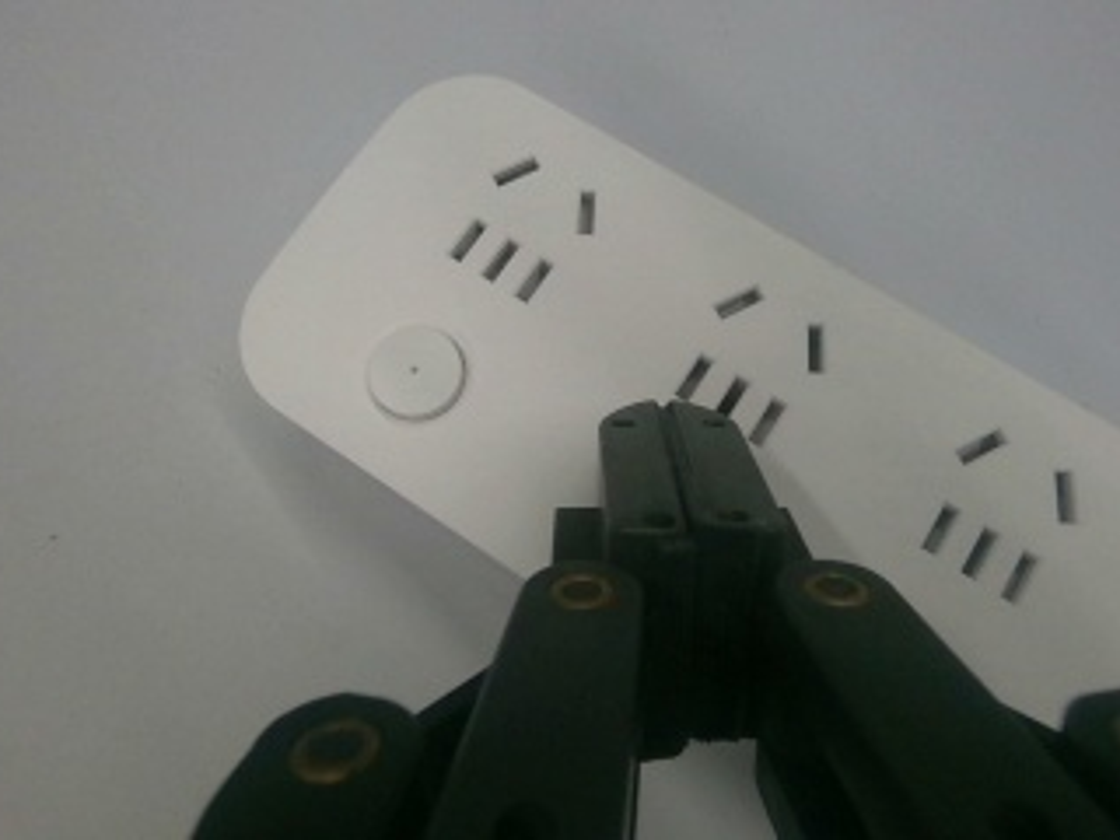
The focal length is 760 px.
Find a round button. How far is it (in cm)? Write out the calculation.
Position in the image: (414, 369)
Endpoints: (369, 372), (463, 372)
Size in the image = 463 − 369 = 94 px
Actual size ≈ 1.4 cm
Distance from the camera = focal length × actual size / size in the image = 760 × 1.4 / 94 = 11.3 cm
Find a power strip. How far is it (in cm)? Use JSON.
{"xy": [512, 288], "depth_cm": 12.0}
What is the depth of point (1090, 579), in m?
0.108
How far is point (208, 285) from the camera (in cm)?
15.6
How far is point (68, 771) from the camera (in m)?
0.133
